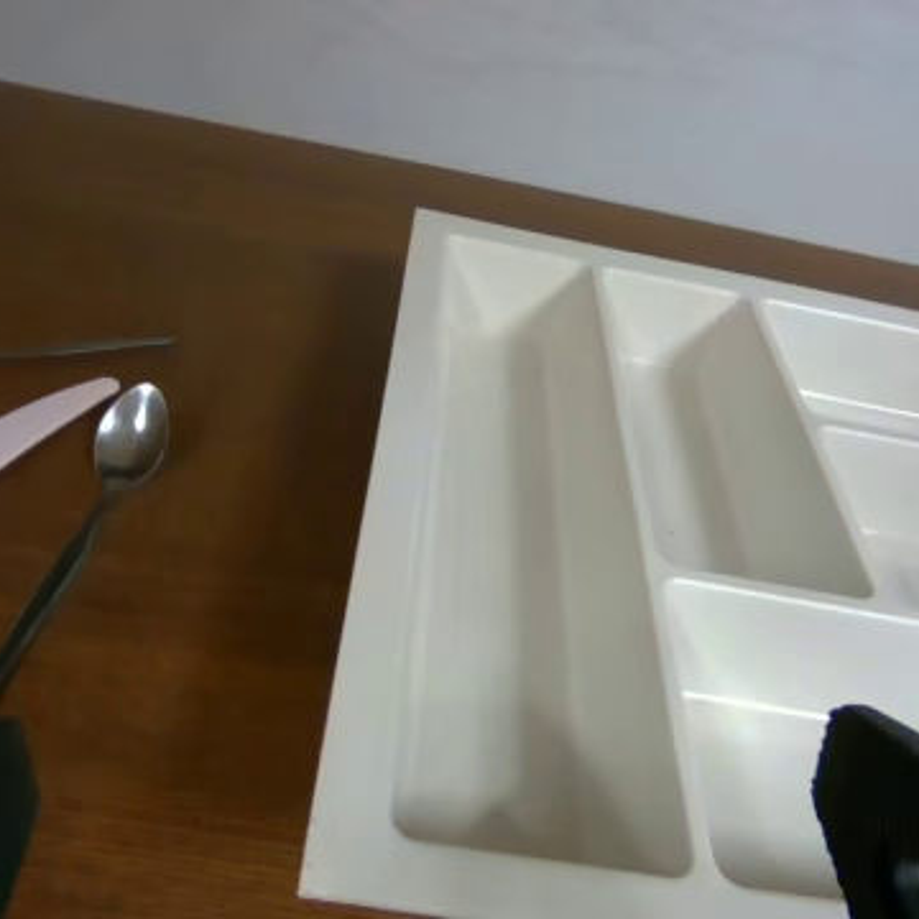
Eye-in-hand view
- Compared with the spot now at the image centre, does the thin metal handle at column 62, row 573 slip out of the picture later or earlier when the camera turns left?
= later
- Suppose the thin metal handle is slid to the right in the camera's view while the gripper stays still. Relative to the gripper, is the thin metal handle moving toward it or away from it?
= toward it
